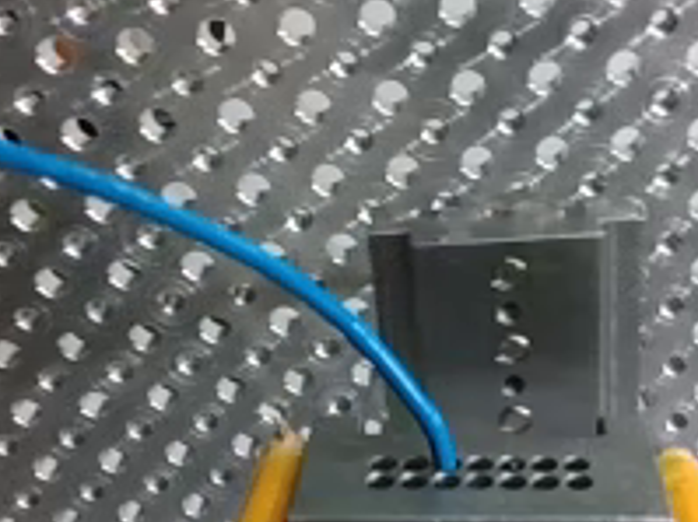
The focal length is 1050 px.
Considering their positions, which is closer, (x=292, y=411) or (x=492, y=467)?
(x=492, y=467)

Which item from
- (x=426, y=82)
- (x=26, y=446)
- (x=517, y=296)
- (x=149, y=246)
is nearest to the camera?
(x=517, y=296)

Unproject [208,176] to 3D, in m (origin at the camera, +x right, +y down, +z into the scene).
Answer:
(-0.035, -0.021, 0.276)

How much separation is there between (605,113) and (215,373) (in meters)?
0.13

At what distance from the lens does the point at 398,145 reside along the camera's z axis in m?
0.27

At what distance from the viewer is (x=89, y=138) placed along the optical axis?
27.7 cm

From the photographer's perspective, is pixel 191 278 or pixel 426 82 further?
pixel 191 278

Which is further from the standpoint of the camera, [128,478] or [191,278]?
[128,478]

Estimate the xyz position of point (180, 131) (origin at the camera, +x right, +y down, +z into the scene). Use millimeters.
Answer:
(-41, -32, 272)

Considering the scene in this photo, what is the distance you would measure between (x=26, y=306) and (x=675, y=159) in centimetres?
17.9

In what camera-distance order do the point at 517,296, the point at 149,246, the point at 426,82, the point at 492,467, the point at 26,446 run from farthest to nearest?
the point at 26,446 > the point at 149,246 > the point at 426,82 > the point at 517,296 > the point at 492,467

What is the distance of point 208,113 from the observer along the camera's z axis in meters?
0.27

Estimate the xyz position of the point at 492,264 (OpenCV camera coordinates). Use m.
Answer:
(0.022, 0.000, 0.160)

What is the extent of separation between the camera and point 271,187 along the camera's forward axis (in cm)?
27.7

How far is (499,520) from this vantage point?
0.382ft

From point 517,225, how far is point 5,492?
0.734ft

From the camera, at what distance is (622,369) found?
167 millimetres

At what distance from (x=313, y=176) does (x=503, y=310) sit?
12.0 centimetres

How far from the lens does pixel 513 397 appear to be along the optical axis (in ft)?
0.55

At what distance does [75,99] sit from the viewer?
0.886 ft

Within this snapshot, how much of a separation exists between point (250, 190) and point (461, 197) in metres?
0.06

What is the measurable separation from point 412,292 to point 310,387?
14.1 centimetres

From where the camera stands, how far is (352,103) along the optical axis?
26.6 centimetres
